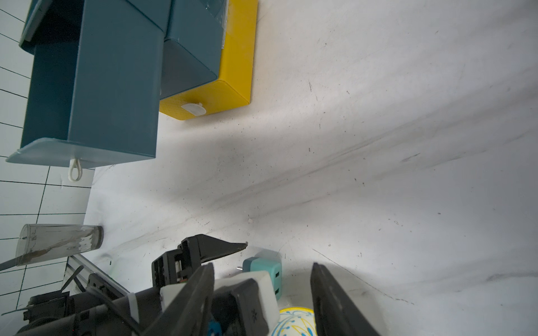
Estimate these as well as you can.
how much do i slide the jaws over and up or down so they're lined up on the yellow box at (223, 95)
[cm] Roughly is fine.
6 to the left / 5 up

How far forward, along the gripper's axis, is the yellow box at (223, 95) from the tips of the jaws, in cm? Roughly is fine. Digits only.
24

